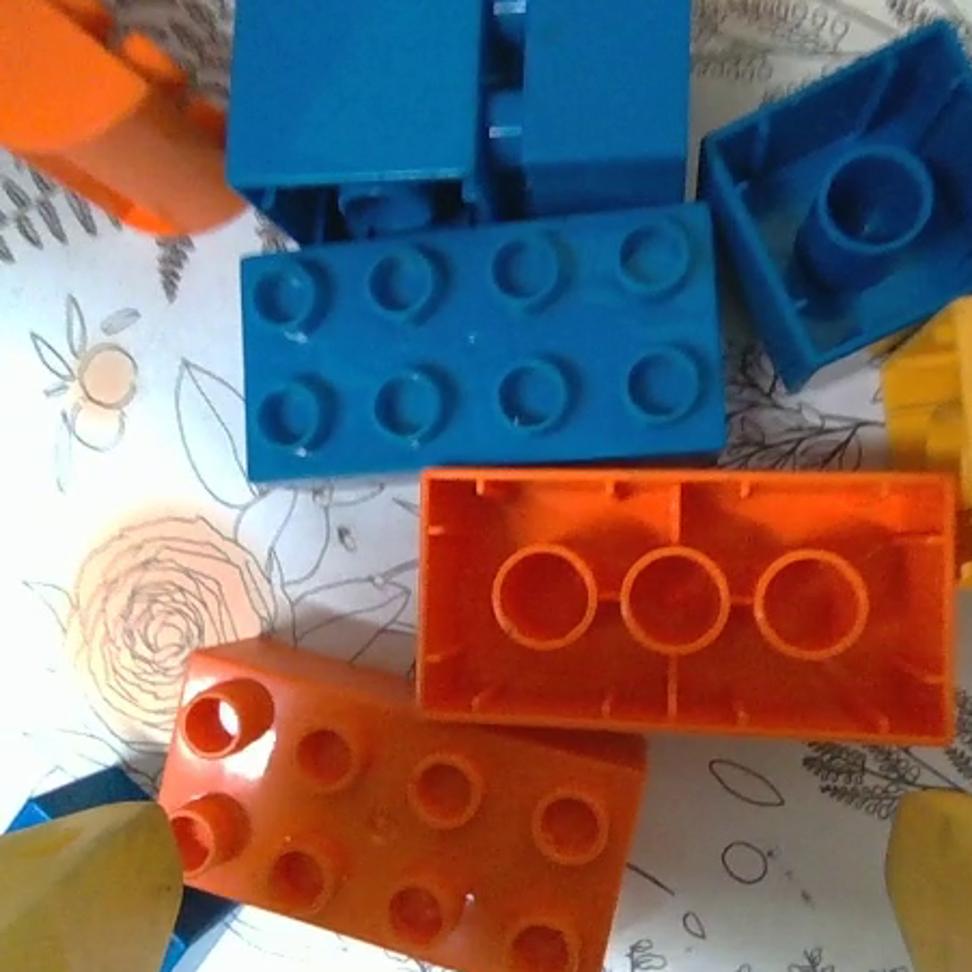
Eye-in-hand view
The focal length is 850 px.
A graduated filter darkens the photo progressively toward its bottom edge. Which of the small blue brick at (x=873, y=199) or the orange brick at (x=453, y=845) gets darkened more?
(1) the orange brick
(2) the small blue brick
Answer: 1
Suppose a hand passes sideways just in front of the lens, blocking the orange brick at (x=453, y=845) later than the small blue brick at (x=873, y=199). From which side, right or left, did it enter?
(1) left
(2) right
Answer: 2
